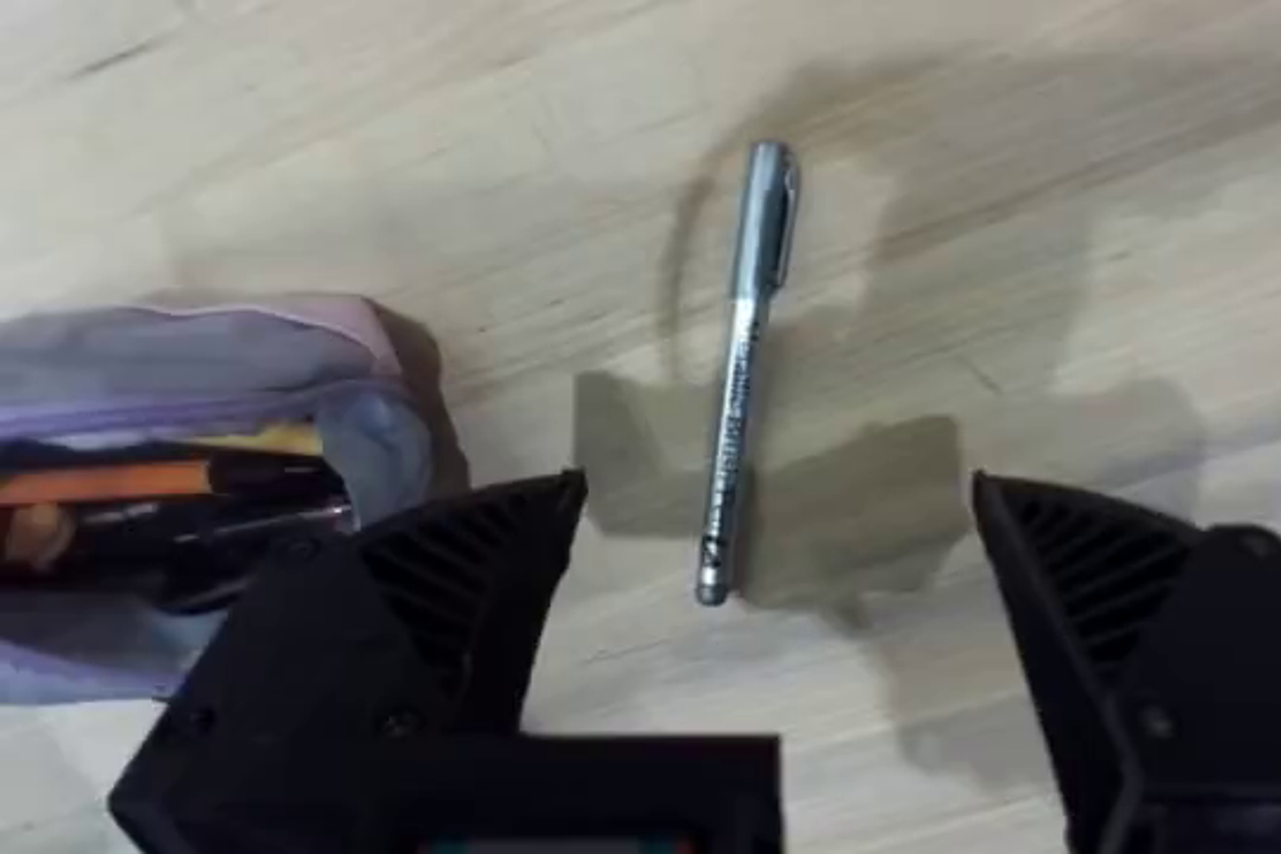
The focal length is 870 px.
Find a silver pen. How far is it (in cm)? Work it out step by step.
Pixel: (741, 357)
Edge pixels: (711, 606), (778, 141)
Span in pixels = √((778 − 711)² + (606 − 141)²) = 470 px
Real span ≈ 14.1 cm
Depth = focal length × real span / span in pixels = 870 × 14.1 / 470 = 26.1 cm
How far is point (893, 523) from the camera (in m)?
0.273
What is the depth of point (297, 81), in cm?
26.2
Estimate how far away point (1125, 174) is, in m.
0.247
